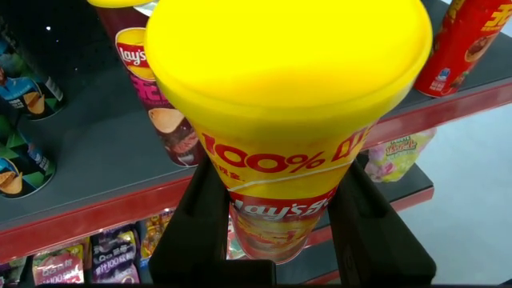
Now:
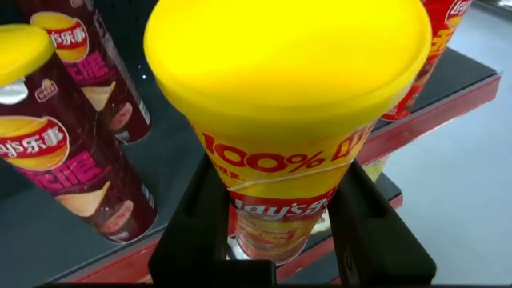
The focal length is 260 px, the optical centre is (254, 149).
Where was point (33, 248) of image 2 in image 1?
[116, 160]
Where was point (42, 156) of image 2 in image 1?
hidden
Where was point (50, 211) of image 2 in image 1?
[128, 135]
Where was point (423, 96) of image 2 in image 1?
[474, 74]
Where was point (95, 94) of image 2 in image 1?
hidden
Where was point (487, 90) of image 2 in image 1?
out of view
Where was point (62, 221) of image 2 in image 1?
[138, 143]
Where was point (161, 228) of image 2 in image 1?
hidden
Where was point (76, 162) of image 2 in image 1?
hidden
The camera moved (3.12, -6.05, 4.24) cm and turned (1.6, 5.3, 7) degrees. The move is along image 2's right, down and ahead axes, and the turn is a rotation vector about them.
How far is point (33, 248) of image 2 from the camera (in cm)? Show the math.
Match in image 1: (116, 160)
Lens distortion: small
Without the rotation = (116, 160) rotated by (-1.6, -5.3, -7) degrees = (86, 187)
Parallax in y = 187 − 248 = -61 px
Pixels from centre = 187 − 149 = 38 px
Depth = (focal length × move down − pixels from centre × move ahead) / parallax = (260 × (-6.05) − 38 × 4.24) / (-61) = (-1573 − 161.12) / (-61) = -1734.12 / (-61) = 28.4 cm
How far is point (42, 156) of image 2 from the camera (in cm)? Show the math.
Match in image 1: hidden, so can't triangulate
Depth by eye ≈ 16.4 cm
